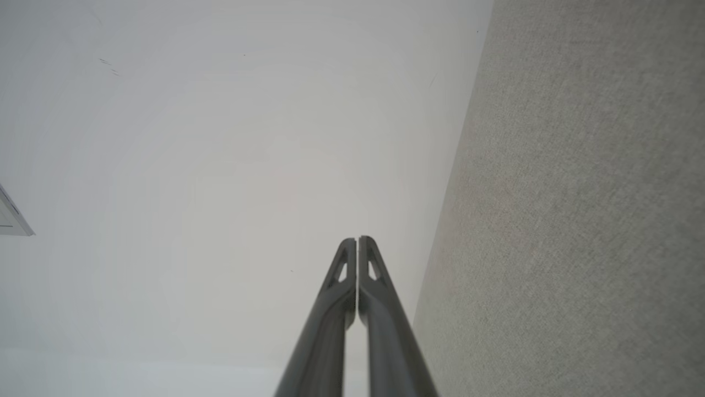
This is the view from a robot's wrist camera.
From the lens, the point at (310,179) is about 0.538 metres away.
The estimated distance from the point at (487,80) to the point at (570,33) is 0.126 metres.
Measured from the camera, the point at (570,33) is 0.174 metres away.
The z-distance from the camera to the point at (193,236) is 0.581 metres.
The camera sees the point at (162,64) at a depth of 0.454 metres.
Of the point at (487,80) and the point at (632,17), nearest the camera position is the point at (632,17).
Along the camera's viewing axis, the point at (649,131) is 0.123 metres out.
